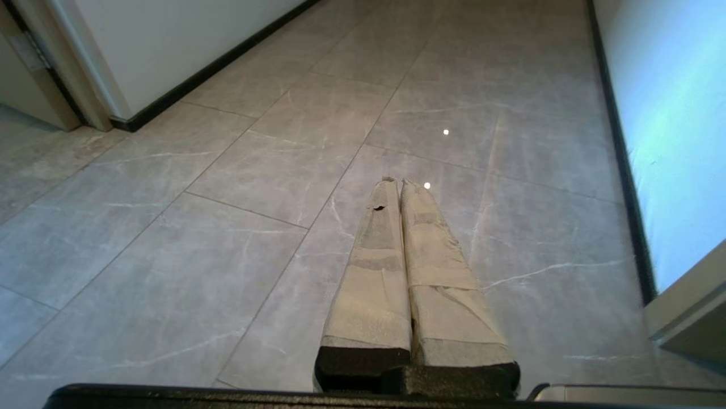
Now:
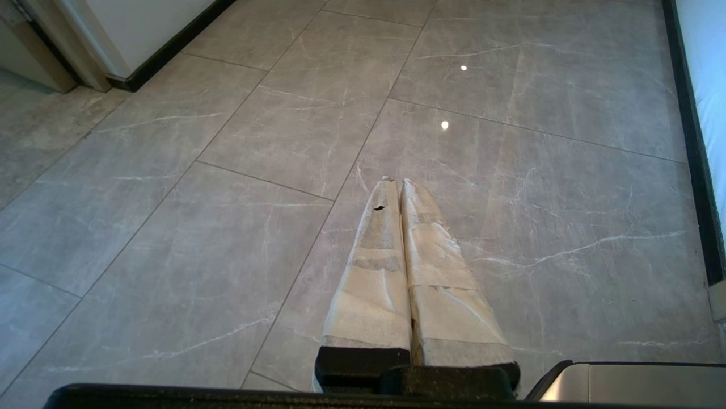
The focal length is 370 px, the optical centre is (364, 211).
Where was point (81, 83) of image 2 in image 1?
[86, 123]
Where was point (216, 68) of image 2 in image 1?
[210, 115]
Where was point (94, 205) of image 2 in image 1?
[83, 227]
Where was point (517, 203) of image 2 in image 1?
[475, 234]
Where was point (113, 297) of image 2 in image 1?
[91, 310]
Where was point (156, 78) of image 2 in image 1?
[154, 121]
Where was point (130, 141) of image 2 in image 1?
[124, 173]
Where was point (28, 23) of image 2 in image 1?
[47, 69]
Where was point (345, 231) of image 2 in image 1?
[317, 255]
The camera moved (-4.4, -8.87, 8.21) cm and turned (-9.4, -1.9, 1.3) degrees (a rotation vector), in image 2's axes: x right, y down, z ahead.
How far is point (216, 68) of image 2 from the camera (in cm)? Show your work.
In image 1: (210, 115)
Lens distortion: small
With the camera's turn undone = (210, 115) rotated by (9.4, 1.9, -1.3) degrees = (213, 52)
Disparity in y = 52 - 68 = -16 px
Pixels from centre = 52 - 211 = -159 px
Depth = (focal length * move down - pixels from centre * move ahead) / disparity = (370 * (-8.87) - (-159) * 8.21) / (-16) = (-3281.9 - (-1305.39)) / (-16) = -1976.51 / (-16) = 123.5 cm
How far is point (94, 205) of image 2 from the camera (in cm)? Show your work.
In image 1: (83, 227)
Lens distortion: small
With the camera's turn undone = (83, 227) rotated by (9.4, 1.9, -1.3) degrees = (100, 173)
Disparity in y = 173 - 205 = -32 px
Pixels from centre = 173 - 211 = -38 px
Depth = (focal length * move down - pixels from centre * move ahead) / disparity = (370 * (-8.87) - (-38) * 8.21) / (-32) = (-3281.9 - (-311.98)) / (-32) = -2969.92 / (-32) = 92.8 cm
